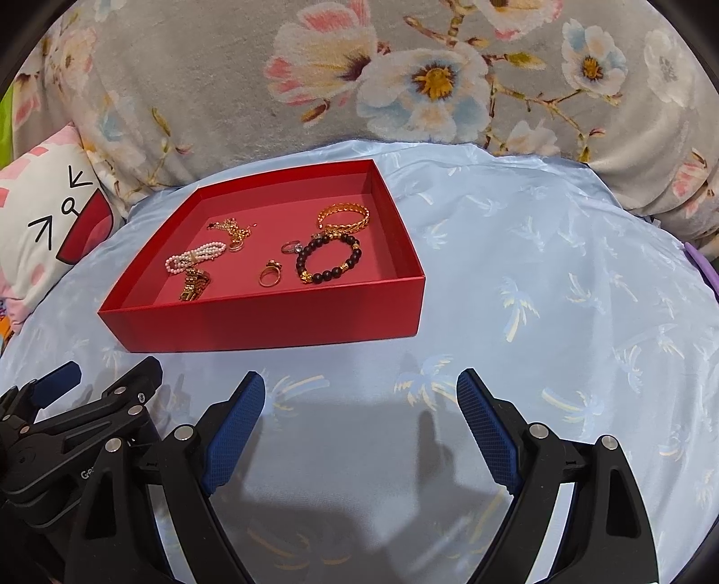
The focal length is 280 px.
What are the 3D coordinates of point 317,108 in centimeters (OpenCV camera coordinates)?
(-7.1, -31.2, 36.7)

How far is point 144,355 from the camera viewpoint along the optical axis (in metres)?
0.173

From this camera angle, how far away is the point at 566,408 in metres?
0.128

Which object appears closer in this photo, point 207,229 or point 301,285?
point 301,285

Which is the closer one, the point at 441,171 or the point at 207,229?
the point at 207,229

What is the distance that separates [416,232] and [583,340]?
18.9cm

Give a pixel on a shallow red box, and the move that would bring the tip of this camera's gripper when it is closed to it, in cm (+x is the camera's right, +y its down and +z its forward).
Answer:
(269, 324), offset (-5.6, -2.3, 3.2)

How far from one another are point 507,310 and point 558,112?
17.27 inches

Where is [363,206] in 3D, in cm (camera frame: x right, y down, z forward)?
(0.3, -10.7, 29.9)

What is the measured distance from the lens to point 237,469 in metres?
0.118

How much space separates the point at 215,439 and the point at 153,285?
0.760ft

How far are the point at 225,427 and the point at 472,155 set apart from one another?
49.6 centimetres

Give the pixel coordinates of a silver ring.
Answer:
(292, 247)

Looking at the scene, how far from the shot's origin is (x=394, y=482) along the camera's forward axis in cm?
11.4

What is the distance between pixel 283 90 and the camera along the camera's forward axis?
1.093 ft

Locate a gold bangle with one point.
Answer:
(343, 215)

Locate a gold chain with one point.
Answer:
(231, 229)

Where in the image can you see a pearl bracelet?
(195, 258)

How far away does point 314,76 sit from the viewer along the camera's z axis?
31.8 cm

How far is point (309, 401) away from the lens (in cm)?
15.0

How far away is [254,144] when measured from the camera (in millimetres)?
410

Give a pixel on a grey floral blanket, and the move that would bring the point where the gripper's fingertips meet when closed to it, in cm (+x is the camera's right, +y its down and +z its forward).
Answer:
(404, 81), offset (6.6, -37.7, 19.6)

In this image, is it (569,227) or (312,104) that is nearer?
(569,227)
